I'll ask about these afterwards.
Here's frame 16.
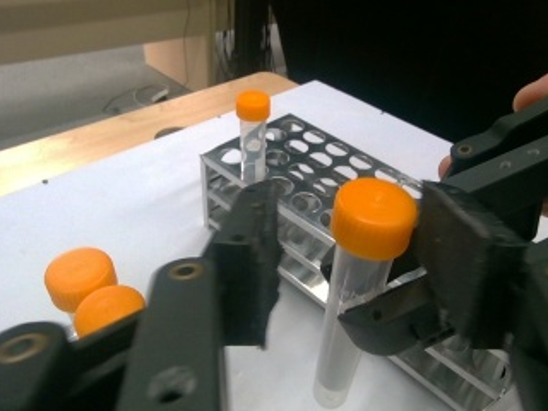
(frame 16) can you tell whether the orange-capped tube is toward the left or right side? left
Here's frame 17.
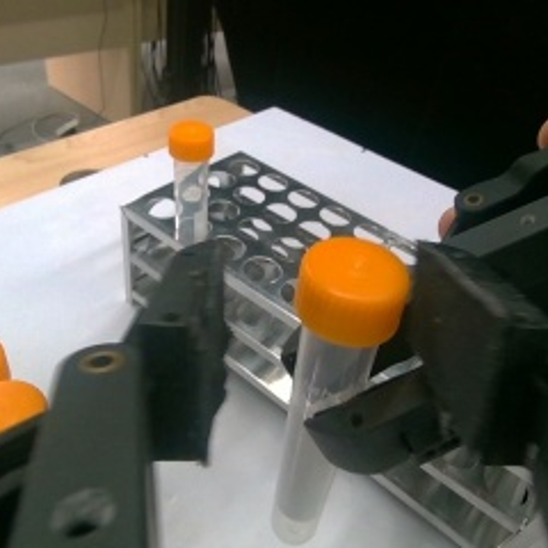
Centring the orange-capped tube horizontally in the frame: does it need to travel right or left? right
